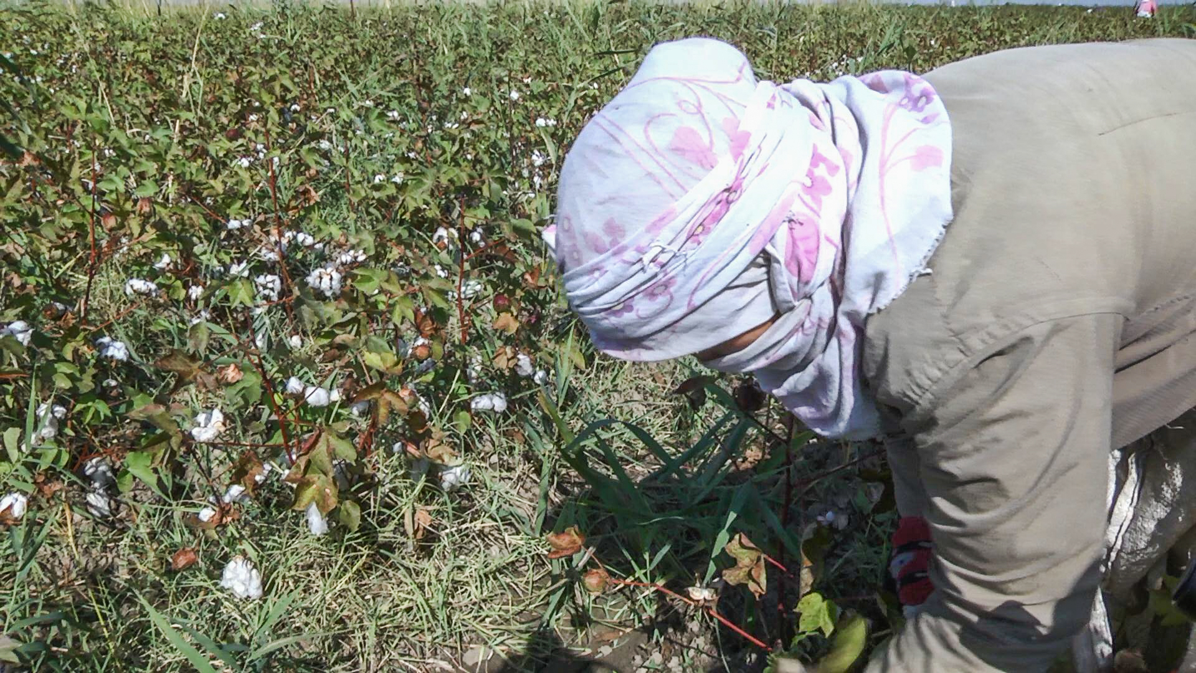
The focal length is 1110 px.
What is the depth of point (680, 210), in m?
0.916
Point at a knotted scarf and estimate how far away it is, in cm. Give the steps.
Location: (752, 218)
Edges: (559, 214), (946, 222)
Apparent size = sqrt((946 - 559)^2 + (222 - 214)^2) = 387 px
Physical size ≈ 33.0 cm
Distance = focal length * physical size / apparent size = 1110 * 33.0 / 387 = 94.7 cm
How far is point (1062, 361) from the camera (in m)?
0.882
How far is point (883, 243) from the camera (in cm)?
91.2
